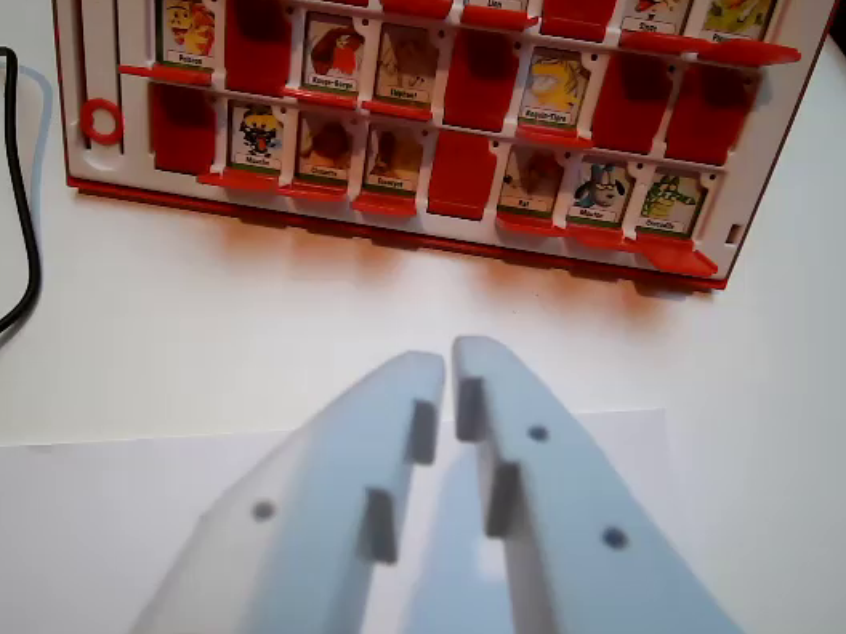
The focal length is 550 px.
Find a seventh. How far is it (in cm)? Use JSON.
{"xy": [601, 192], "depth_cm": 24.5}
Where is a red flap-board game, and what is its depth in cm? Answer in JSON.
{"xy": [112, 173], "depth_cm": 26.2}
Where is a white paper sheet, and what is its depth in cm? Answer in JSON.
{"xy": [64, 541], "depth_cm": 20.9}
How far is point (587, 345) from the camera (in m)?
0.25
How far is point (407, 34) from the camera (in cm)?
22.4
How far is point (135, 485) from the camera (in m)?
0.22
